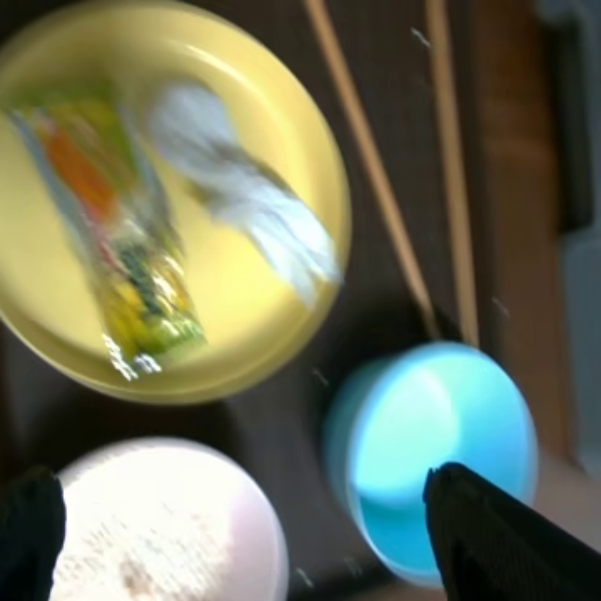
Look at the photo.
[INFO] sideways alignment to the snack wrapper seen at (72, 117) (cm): left 8
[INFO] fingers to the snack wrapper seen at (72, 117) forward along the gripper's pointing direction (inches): 7
